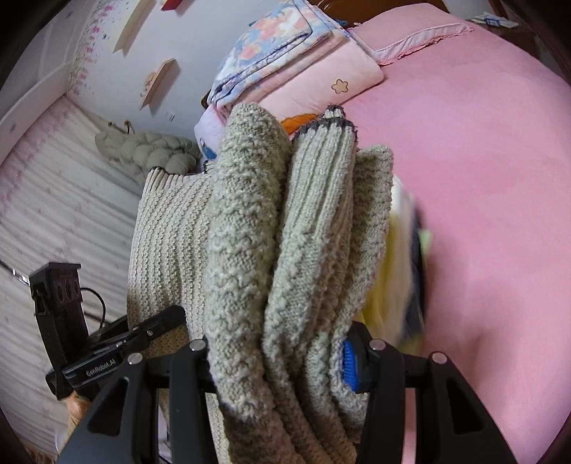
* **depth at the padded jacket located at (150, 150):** 1175 mm
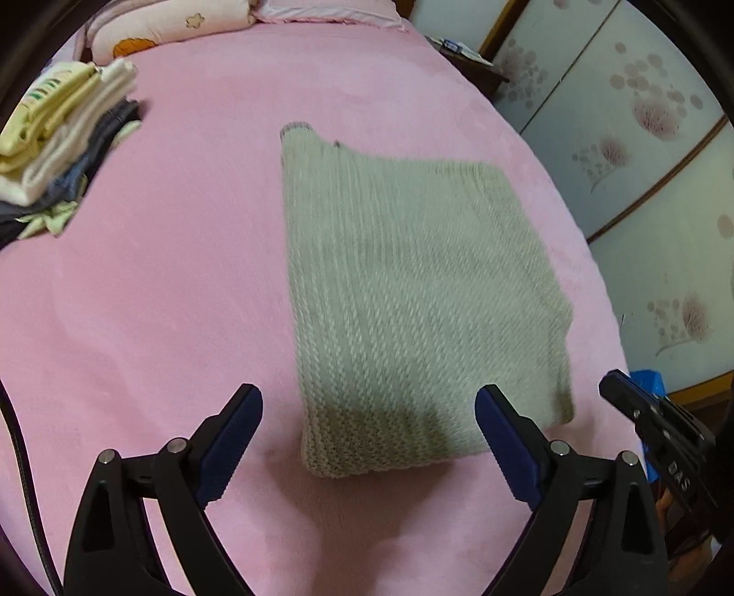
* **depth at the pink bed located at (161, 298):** 188 mm
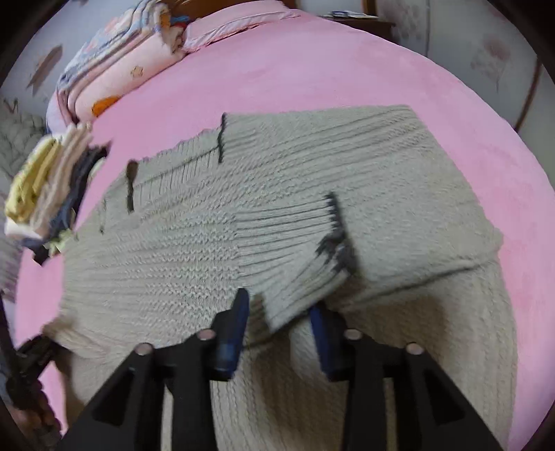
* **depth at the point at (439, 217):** 115 mm
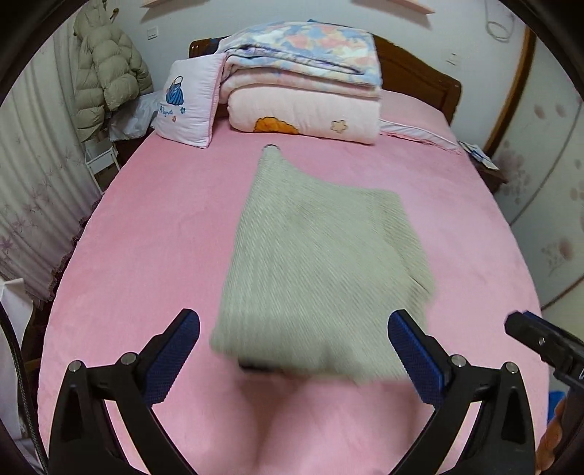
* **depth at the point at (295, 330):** 214 mm
